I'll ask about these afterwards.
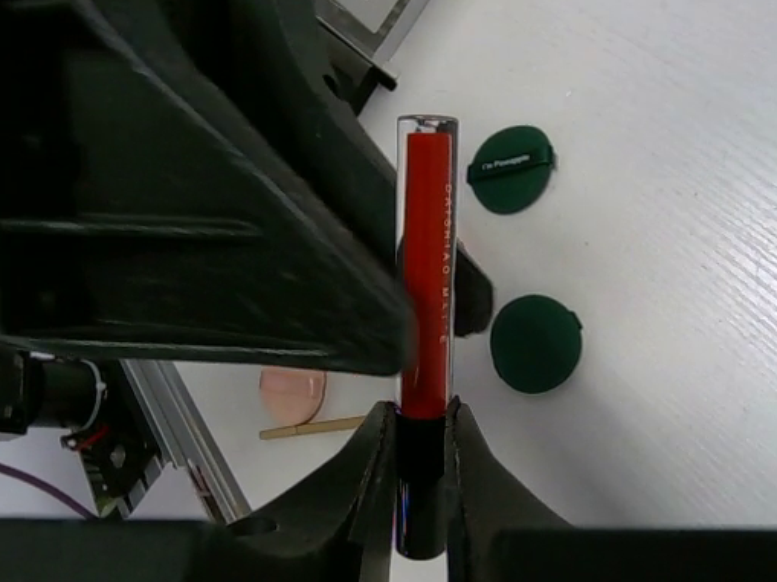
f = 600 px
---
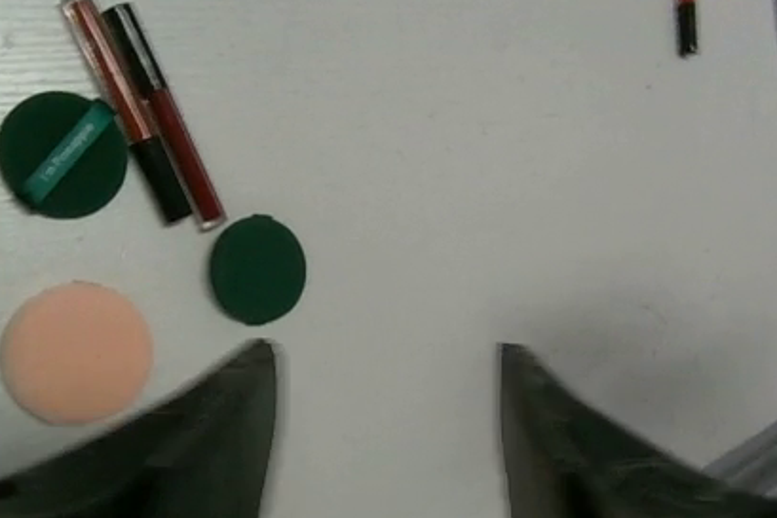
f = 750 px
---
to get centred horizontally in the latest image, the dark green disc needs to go right.
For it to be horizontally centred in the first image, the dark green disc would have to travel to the left.
